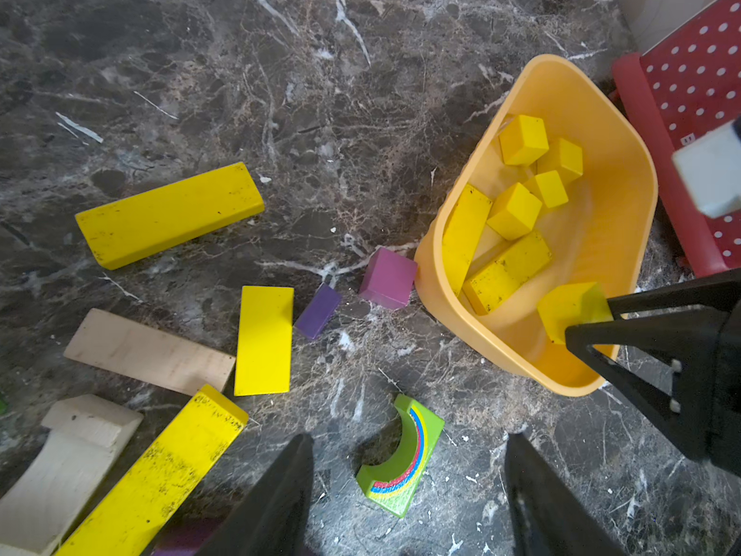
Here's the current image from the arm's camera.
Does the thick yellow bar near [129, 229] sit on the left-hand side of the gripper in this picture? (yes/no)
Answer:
yes
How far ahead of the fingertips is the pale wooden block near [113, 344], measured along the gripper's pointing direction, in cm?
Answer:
~7.0 centimetres
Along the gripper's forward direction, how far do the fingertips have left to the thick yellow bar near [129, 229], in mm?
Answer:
~106 millimetres
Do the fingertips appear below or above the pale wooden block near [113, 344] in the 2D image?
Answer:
below
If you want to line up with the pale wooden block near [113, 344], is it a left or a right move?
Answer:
left
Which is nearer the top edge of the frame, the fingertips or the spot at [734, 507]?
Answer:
the fingertips
